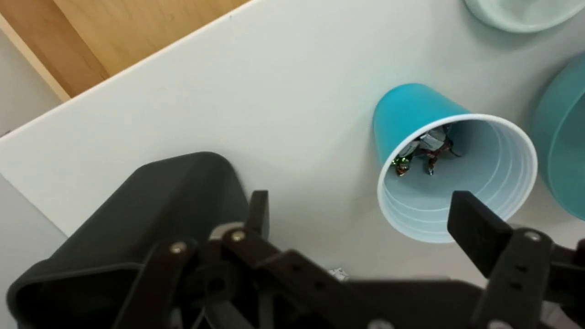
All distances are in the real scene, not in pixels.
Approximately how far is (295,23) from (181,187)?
162 millimetres

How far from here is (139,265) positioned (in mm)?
193

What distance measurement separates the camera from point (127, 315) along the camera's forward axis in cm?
7.7

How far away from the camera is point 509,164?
0.239 meters

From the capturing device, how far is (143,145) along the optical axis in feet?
1.115

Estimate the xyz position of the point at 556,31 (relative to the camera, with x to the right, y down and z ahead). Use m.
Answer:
(0.212, -0.109, 0.273)

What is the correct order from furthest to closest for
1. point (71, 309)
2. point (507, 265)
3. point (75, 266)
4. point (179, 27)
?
point (179, 27) > point (71, 309) > point (75, 266) > point (507, 265)

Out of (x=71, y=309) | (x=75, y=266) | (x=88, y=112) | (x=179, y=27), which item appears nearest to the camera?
(x=75, y=266)

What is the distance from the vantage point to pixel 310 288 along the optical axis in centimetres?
8.0

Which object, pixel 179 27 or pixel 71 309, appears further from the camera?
pixel 179 27

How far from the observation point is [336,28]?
278 millimetres

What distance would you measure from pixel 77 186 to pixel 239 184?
18.0 cm

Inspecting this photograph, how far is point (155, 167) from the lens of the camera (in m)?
0.325

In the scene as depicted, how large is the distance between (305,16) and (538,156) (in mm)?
227

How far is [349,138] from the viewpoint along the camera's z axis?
0.328 m

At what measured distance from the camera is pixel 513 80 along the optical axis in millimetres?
295

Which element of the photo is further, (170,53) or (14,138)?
(14,138)

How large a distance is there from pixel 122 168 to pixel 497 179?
0.350 m

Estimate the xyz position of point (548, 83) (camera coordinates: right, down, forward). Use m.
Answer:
(0.222, -0.072, 0.295)

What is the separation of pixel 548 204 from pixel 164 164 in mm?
401

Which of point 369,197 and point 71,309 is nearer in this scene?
point 71,309

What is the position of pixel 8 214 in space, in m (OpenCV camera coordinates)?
(-0.305, 0.052, 0.356)

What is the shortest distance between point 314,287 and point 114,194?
268 millimetres
